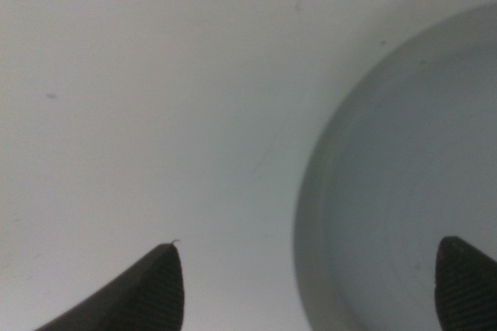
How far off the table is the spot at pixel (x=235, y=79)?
~0.0in
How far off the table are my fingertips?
~2.4in
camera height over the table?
~6.7in
